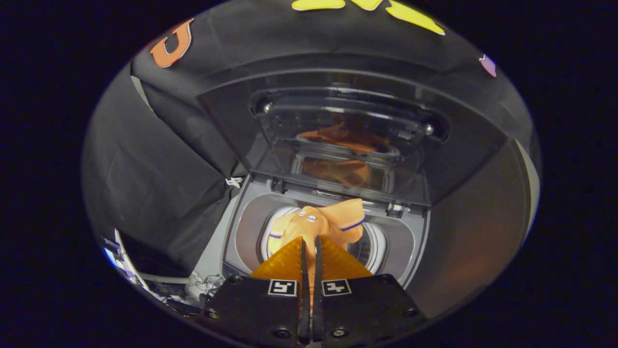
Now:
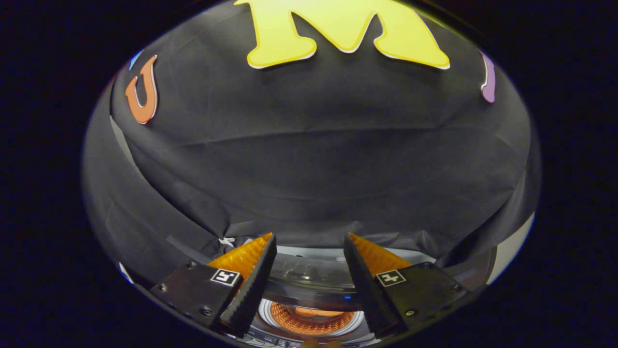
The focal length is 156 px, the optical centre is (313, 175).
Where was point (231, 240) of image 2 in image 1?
[239, 181]
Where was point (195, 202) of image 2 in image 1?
[206, 138]
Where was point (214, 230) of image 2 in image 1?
[222, 169]
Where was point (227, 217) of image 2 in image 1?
[235, 154]
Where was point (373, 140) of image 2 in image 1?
[389, 68]
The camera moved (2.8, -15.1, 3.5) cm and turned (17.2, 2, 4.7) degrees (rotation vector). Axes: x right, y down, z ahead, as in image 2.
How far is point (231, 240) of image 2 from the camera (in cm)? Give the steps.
Same point in image 1: (239, 181)
Lens distortion: too large to triangulate
Estimated depth: about 94.1 cm
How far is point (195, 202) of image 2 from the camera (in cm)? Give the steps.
Same point in image 1: (206, 138)
Lens distortion: too large to triangulate
Estimated depth: about 67.8 cm
